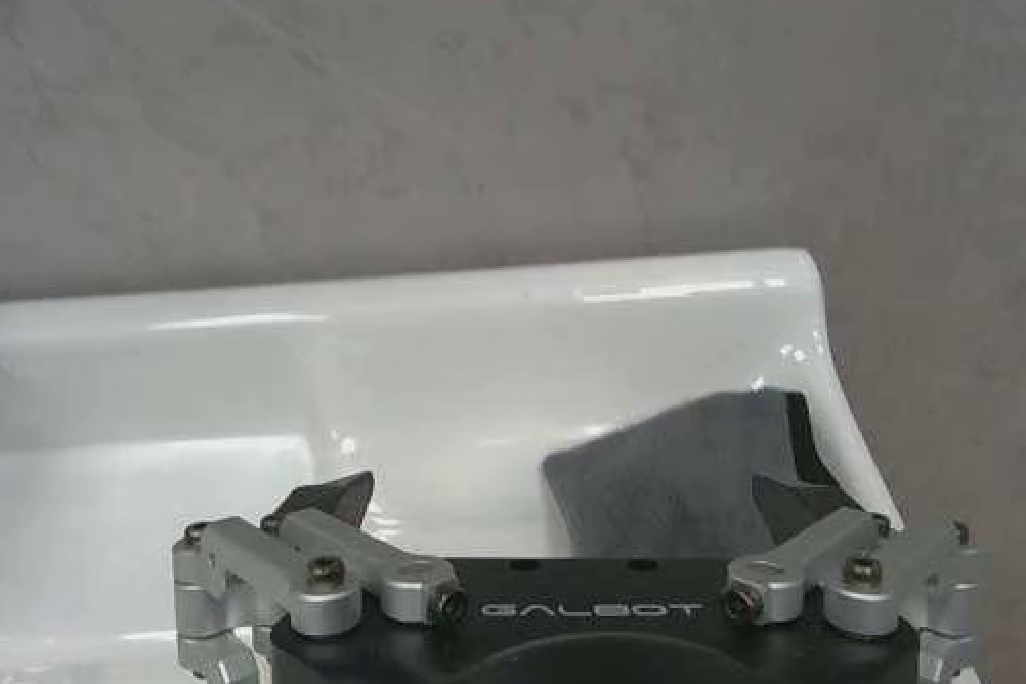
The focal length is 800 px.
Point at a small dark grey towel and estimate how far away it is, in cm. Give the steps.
Position in the image: (713, 478)
Opposite edges: (569, 535), (811, 444)
Span in pixels = √((811 − 569)² + (535 − 444)²) = 259 px
True span ≈ 9.4 cm
Distance from the camera = focal length × true span ÷ span in pixels = 800 × 9.4 ÷ 259 = 29.0 cm
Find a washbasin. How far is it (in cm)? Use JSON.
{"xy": [87, 426], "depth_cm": 34.5}
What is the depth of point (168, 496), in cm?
34.2
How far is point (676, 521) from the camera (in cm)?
27.9
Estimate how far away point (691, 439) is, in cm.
30.3
